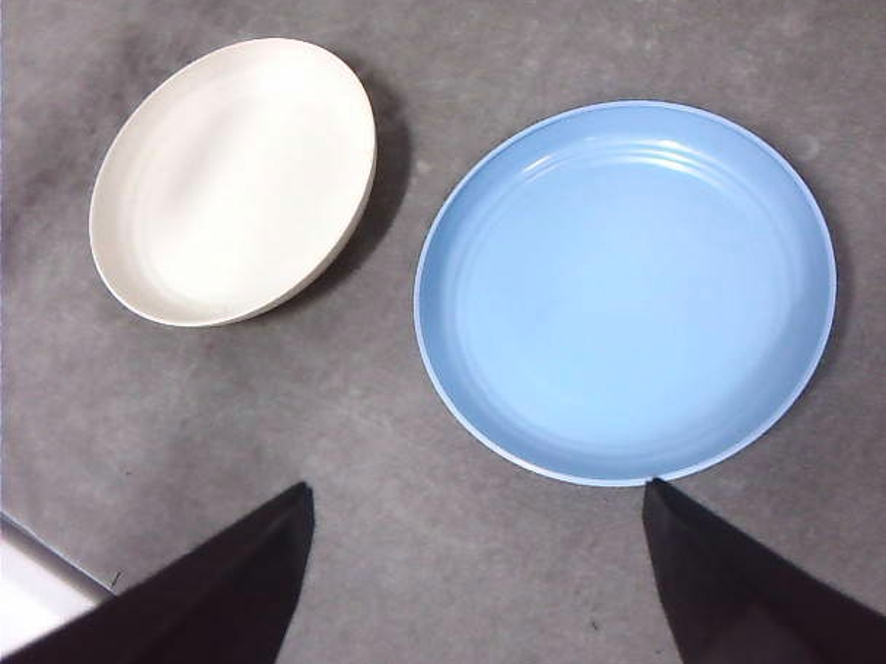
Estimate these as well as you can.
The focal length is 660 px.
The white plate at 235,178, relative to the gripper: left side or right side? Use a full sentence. For alignment with the white plate at 235,178, the direction of travel is left.
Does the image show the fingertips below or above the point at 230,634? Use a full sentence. In the image, the fingertips are above the point at 230,634.
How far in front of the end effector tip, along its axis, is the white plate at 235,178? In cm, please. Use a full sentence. In the gripper's forward direction, the gap from the tips to the white plate at 235,178 measures 34.1 centimeters.
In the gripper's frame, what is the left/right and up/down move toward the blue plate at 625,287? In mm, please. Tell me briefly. Move 76 millimeters to the right and 23 millimeters down.
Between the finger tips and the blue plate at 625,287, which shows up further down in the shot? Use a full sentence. The finger tips are further down in the shot.
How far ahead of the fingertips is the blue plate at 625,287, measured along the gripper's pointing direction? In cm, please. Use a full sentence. The blue plate at 625,287 lies ahead of the gripper tips, along the gripper axis, by 22.1 centimeters.
